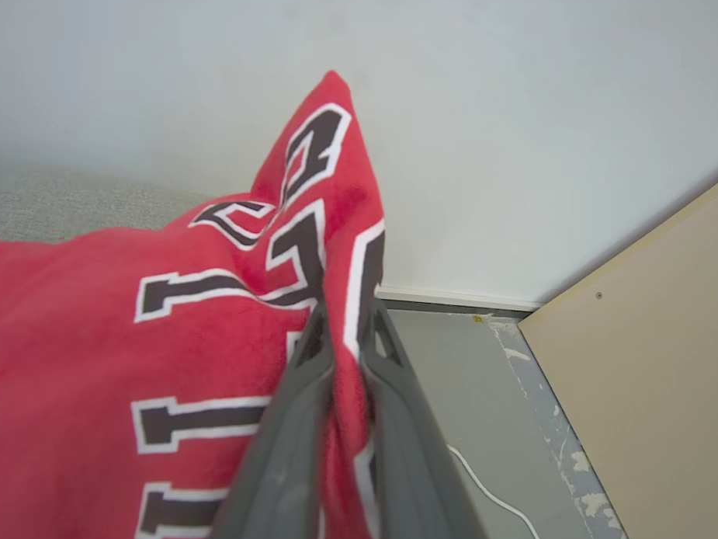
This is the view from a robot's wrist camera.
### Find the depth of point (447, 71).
About 43.2 centimeters

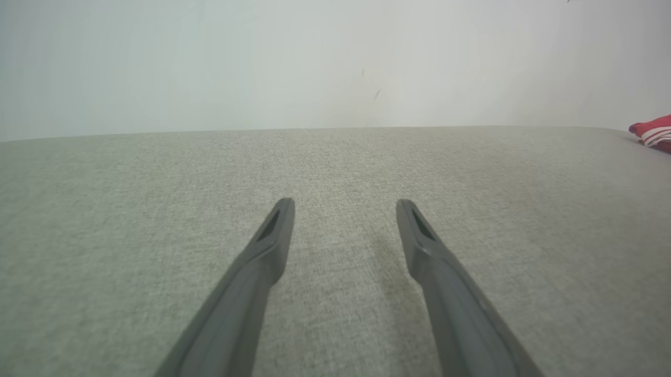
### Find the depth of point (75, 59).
About 31.5 centimeters

